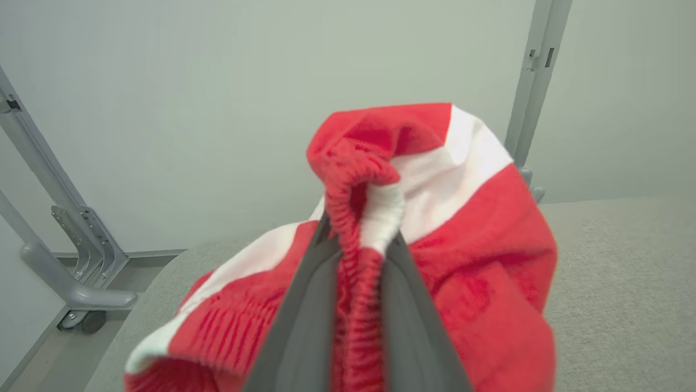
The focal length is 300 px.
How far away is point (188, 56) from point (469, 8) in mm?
498

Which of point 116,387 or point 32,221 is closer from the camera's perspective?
point 116,387

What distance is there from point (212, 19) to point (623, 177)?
954 mm

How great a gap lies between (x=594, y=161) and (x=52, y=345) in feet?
4.411

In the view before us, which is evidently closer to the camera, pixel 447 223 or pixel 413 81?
pixel 447 223

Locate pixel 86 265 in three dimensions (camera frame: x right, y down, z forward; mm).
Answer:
(-714, 191, 786)

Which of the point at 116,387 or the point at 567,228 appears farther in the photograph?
the point at 567,228

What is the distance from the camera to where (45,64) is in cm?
51.2

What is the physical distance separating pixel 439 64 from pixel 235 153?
1.468ft

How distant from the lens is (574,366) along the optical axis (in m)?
0.217

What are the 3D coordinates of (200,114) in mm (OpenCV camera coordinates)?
(-293, -163, 579)

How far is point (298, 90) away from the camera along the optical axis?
557 mm

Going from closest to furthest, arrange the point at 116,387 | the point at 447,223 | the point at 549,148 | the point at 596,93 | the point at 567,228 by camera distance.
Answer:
the point at 447,223, the point at 116,387, the point at 567,228, the point at 596,93, the point at 549,148

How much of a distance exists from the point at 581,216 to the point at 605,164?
446 mm

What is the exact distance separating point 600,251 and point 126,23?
76.0 centimetres

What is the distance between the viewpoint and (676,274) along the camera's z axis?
27.2 cm

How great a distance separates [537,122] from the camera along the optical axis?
613 mm

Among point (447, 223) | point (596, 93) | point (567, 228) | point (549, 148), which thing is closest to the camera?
point (447, 223)

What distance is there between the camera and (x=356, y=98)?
567 mm

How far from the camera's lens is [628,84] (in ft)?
1.847

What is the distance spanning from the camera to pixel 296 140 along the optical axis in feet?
2.019

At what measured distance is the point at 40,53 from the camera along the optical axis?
0.500 meters

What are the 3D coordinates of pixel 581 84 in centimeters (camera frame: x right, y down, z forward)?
(46.4, -22.1, 56.5)
